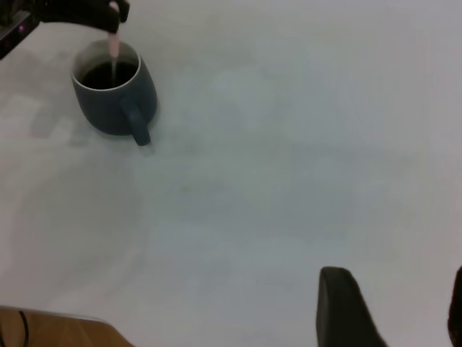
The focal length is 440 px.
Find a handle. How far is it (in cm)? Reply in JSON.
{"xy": [138, 126], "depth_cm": 52.3}
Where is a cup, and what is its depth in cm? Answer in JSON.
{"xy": [123, 110], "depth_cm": 51.6}
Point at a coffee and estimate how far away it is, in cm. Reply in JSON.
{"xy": [98, 79], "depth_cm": 55.3}
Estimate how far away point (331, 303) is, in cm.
10.4
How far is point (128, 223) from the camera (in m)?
0.51
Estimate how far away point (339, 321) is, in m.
0.10
